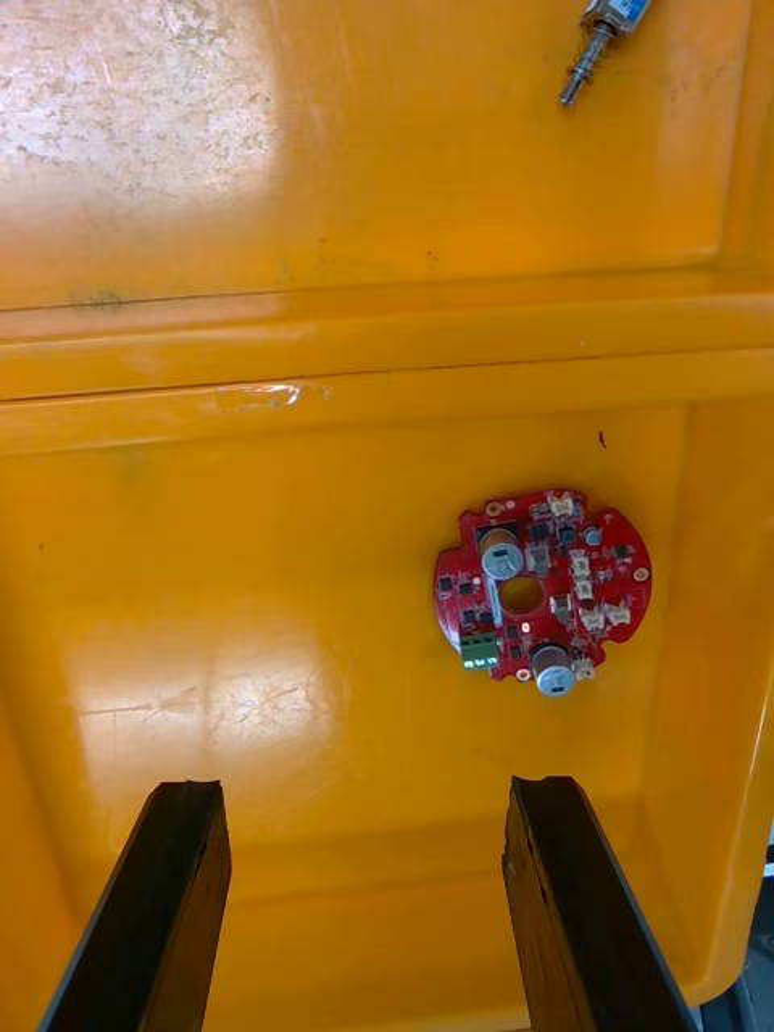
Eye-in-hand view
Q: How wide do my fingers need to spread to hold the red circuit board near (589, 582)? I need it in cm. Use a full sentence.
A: For the red circuit board near (589, 582), the width is 9.1 centimeters.
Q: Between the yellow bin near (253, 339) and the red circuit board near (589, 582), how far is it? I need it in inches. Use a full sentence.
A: The direct distance between the red circuit board near (589, 582) and the yellow bin near (253, 339) works out to 6.7 inches.
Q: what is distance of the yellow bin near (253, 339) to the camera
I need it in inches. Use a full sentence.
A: Relative to the camera, the yellow bin near (253, 339) sits at a depth of 6.7 inches.
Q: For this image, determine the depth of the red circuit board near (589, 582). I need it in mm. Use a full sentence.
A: The depth of the red circuit board near (589, 582) is 260 millimeters.
